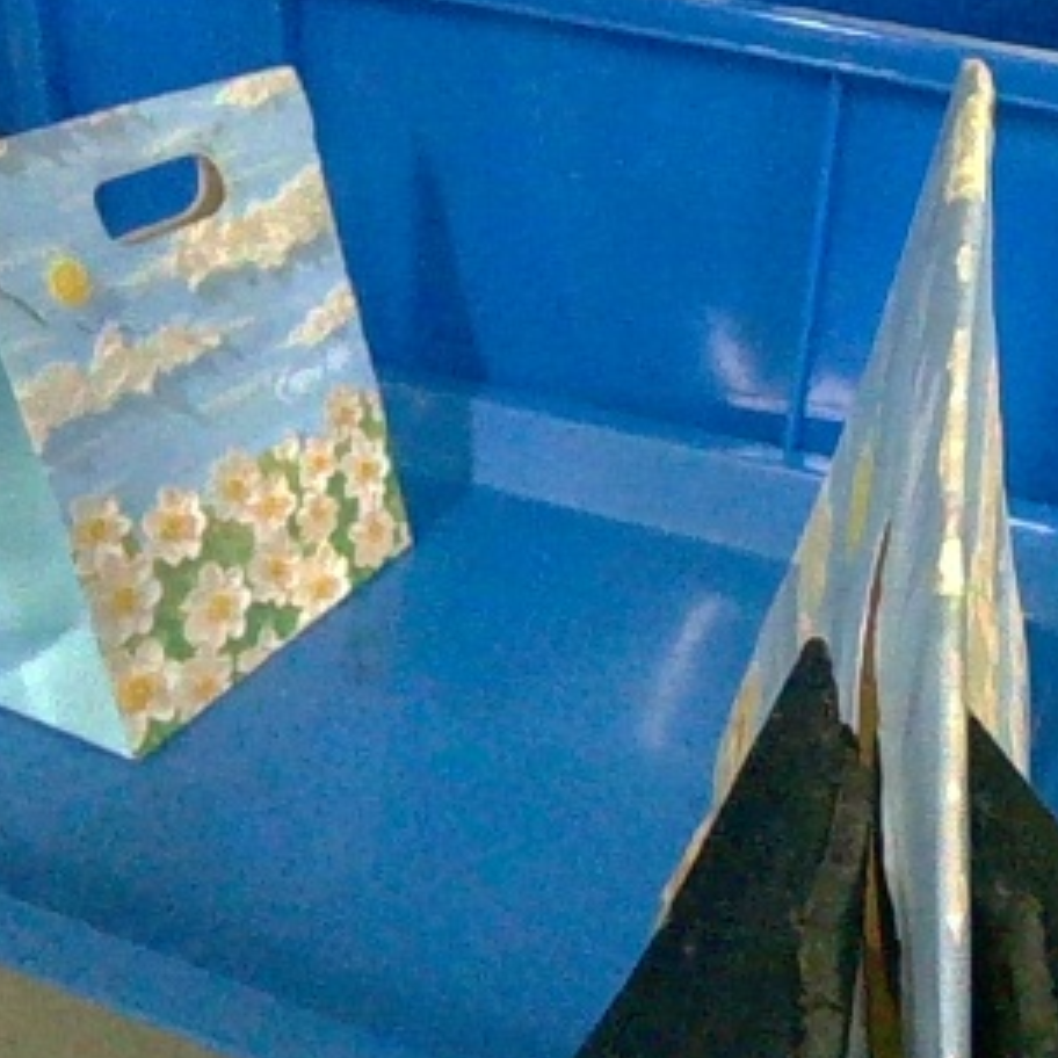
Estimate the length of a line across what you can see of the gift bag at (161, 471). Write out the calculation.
Real size ≈ 15.4 cm
Opposite edges: (76, 122), (216, 697)
Apparent size = √((216 - 76)² + (697 - 122)²) = 592 px
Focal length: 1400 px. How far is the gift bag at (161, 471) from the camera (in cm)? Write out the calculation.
Depth = focal length · real size / apparent size = 1400 · 15.4 / 592 = 36.4 cm
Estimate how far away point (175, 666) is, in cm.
36.0
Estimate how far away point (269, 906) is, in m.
0.321
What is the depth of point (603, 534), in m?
0.467
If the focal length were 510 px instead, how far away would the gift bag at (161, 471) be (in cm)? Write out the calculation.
Depth = focal length · real size / apparent size = 510 · 15.4 / 592 = 13.3 cm
